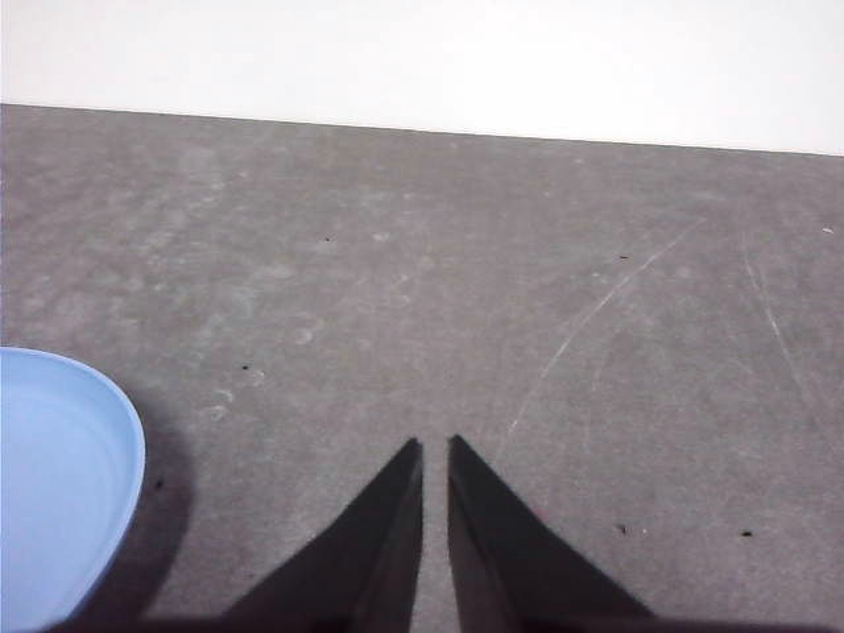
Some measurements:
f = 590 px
> I need to center on the plate at [71, 431]. Shift left or right?
left
> In the approach direction, what's the distance between the fingertips and the plate at [71, 431]? Measure in m. Number only.
0.130
